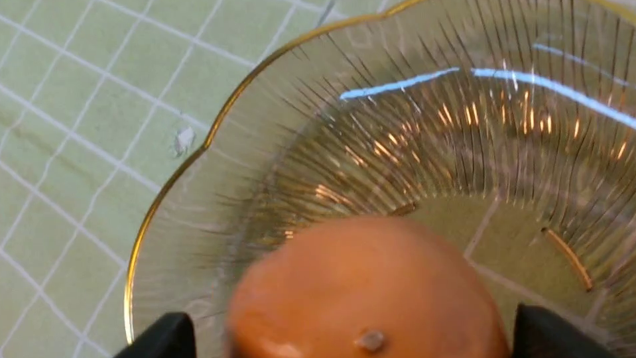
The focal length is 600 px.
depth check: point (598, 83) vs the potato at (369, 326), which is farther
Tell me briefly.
Point (598, 83), by depth.
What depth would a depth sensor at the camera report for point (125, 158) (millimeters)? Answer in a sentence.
I'd say 362 mm.
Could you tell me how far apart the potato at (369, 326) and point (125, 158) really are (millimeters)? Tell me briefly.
288 mm or so.
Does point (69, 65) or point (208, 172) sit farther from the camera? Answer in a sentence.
Point (69, 65) is the farther one.
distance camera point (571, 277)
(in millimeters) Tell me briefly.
Somewhere near 214 mm.
